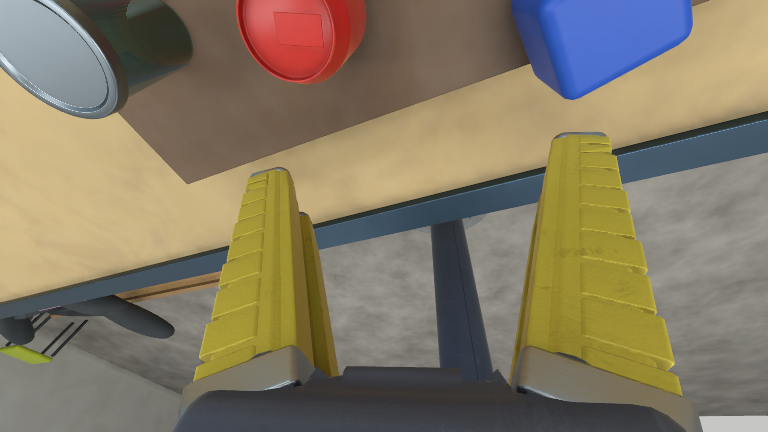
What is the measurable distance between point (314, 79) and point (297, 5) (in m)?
0.035

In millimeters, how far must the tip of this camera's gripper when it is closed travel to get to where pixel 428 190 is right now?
286

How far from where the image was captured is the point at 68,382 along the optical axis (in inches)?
128.77

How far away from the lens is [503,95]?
0.329 meters

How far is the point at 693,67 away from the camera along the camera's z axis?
0.971ft

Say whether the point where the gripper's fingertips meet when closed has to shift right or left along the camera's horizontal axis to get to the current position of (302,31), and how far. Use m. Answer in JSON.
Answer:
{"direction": "left", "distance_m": 0.057}

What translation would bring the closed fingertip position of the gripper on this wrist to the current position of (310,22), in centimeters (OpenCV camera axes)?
(-5.2, -8.2, -0.7)

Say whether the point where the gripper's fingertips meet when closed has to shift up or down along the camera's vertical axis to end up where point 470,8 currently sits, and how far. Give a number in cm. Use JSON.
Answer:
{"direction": "up", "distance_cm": 13.8}

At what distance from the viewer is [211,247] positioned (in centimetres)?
55.8

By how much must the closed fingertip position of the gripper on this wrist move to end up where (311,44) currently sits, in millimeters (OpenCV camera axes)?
(-53, -75, -1)

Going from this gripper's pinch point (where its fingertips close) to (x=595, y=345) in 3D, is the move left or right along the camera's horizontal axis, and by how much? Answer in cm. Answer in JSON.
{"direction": "right", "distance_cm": 2.6}

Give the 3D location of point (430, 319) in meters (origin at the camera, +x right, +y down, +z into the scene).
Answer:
(0.390, 0.867, 2.316)

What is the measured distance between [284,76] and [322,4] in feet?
0.137

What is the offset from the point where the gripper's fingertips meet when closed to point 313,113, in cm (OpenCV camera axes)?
(-8.3, -8.3, 11.9)

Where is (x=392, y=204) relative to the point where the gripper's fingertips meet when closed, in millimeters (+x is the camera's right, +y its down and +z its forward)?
(-2, -4, 304)

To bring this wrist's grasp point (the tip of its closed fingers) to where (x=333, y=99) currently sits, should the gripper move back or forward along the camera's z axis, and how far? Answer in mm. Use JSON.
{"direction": "forward", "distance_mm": 109}

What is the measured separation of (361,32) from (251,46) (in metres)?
0.078

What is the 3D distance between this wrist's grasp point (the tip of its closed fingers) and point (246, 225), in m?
0.081

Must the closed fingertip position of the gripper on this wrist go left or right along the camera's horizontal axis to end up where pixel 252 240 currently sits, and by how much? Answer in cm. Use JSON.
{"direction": "left", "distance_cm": 6.2}

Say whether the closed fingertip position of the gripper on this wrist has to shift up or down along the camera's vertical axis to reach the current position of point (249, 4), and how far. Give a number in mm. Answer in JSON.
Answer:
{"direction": "up", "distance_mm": 90}
